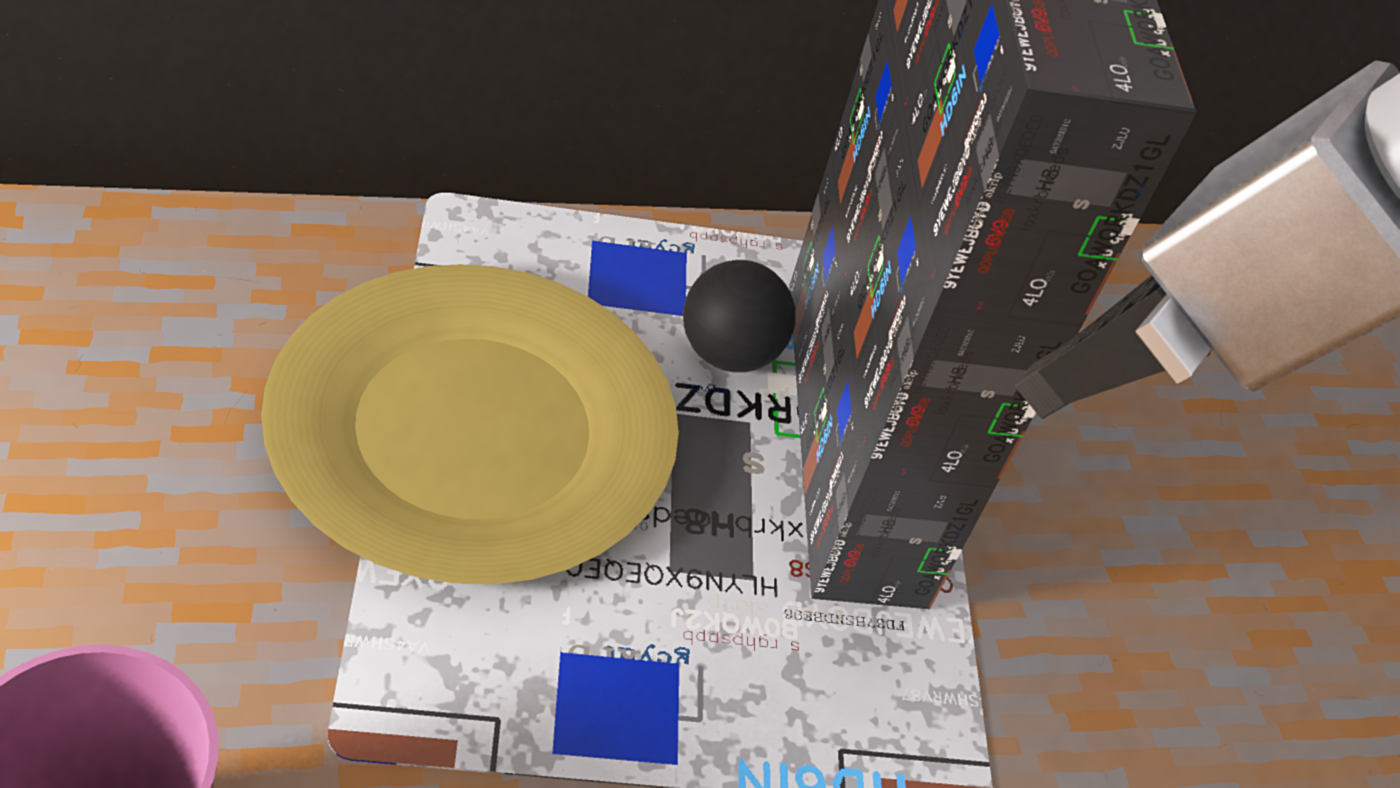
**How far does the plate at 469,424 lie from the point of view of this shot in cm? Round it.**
The plate at 469,424 sits about 71 centimetres away.

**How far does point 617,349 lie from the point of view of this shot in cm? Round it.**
Point 617,349 sits about 75 centimetres away.

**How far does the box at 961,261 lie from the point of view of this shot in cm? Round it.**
The box at 961,261 sits about 53 centimetres away.

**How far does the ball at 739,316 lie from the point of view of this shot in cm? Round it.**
The ball at 739,316 sits about 73 centimetres away.

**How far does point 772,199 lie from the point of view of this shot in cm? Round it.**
Point 772,199 sits about 120 centimetres away.

